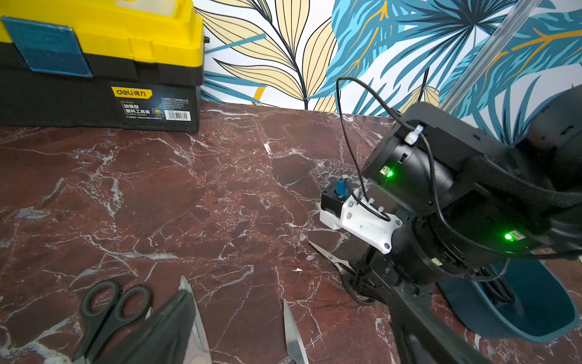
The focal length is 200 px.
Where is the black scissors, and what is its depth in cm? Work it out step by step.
Location: (106, 321)
Edge pixels: (84, 296), (116, 331)
Size in the image = sqrt((116 - 84)^2 + (331 - 296)^2) = 47 px
Actual size: about 5.0 cm
Distance = focal length * actual size / size in the image = 200 * 5.0 / 47 = 21.3 cm
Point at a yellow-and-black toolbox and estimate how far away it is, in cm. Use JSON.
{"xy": [102, 62], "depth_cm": 28.3}
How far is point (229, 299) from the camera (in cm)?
24.7
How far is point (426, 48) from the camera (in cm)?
58.9
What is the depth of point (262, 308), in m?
0.248
